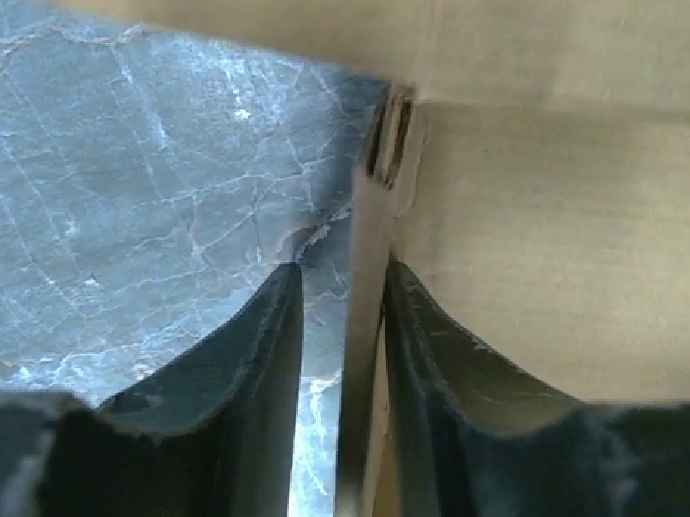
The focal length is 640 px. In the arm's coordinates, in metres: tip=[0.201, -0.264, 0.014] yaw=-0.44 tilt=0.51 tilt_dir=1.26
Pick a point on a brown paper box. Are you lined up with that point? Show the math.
Brown paper box: at (662, 16)
Where the gripper would land: (342, 268)
Gap right in the image ≈ 0.062 m
Gap up in the image ≈ 0.060 m
Image right, in the arm's axes = (cos(yaw), sin(yaw)) = (cos(-0.44), sin(-0.44)) = (0.905, -0.426)
Image up, in the arm's axes = (-sin(yaw), cos(yaw)) = (0.426, 0.905)
Move = gap right × image right + gap up × image up = 0.062 × (0.905, -0.426) + 0.060 × (0.426, 0.905) = (0.082, 0.028) m
Target = tip + move = (0.201, -0.264) + (0.082, 0.028) = (0.283, -0.236) m
Length of the move = √(0.082² + 0.028²) = 0.087 m
Lined up (within 0.02 m)? 0.087 ≥ 0.02, so no
